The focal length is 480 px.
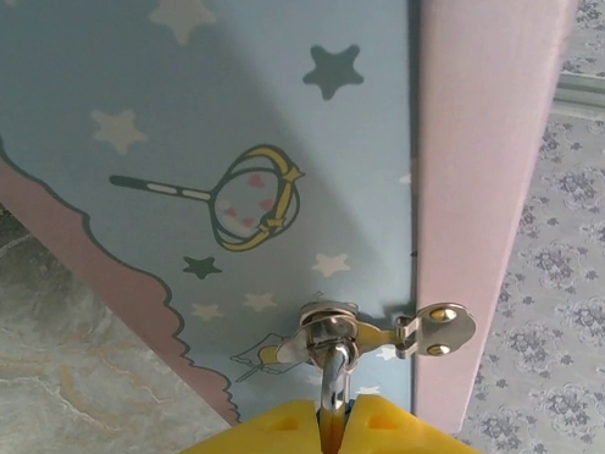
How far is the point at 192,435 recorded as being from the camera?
0.810 ft

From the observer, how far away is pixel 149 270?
0.266 ft

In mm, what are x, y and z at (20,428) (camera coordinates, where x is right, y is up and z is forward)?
(-92, -66, 155)

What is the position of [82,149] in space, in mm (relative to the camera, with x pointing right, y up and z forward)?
(-28, 10, 62)

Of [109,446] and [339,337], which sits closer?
[339,337]

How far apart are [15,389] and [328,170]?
0.459 feet

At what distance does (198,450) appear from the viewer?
0.227ft

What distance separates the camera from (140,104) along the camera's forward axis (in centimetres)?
5.7

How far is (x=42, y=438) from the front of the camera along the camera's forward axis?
0.537 feet

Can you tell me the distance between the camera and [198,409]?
246 mm

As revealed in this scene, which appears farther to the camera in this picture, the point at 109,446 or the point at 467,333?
the point at 109,446

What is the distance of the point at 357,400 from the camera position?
86 millimetres

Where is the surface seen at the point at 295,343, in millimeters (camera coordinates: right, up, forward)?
(-1, -23, 95)

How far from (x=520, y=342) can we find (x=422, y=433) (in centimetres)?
62.0

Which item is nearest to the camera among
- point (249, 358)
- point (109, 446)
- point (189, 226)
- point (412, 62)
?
point (412, 62)

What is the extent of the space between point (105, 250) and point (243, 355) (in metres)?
0.04

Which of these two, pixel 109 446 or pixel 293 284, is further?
pixel 109 446

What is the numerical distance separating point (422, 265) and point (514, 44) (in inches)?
1.49

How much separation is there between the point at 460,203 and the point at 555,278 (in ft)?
2.13

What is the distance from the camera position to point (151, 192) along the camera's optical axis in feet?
0.22

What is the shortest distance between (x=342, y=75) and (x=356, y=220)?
0.02m

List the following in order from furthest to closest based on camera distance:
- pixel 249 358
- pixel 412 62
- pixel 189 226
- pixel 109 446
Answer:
pixel 109 446 → pixel 249 358 → pixel 189 226 → pixel 412 62

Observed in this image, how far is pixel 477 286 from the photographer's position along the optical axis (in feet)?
0.26
